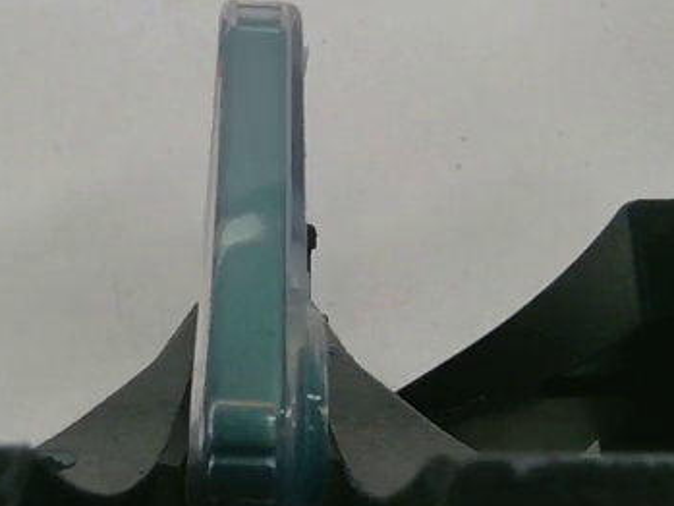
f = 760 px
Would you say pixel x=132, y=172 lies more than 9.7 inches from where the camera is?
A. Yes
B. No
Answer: A
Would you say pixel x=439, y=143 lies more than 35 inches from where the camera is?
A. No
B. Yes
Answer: A
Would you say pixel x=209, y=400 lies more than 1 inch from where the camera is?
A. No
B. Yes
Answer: B
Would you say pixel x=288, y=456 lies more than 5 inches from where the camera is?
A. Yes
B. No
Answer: B
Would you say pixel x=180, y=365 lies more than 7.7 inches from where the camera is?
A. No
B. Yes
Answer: A
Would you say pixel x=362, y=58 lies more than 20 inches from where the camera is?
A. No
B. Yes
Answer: A
